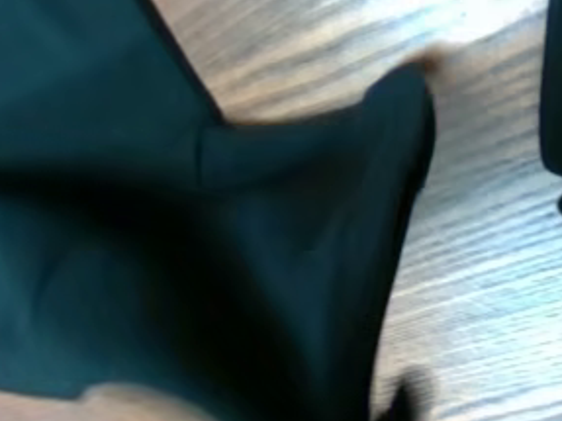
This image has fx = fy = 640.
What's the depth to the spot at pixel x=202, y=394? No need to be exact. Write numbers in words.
thirty-one centimetres
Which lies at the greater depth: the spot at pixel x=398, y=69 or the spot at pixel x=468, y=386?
the spot at pixel x=468, y=386
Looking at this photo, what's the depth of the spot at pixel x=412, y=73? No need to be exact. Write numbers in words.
twenty centimetres
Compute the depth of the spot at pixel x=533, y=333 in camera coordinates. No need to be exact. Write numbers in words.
twenty-three centimetres
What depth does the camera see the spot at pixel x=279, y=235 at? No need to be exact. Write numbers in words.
twenty-five centimetres
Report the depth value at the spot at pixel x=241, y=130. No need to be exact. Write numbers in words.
twenty-four centimetres
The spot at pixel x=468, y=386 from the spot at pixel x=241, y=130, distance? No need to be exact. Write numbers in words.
fourteen centimetres
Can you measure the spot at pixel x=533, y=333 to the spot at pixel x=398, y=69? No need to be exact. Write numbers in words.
eleven centimetres
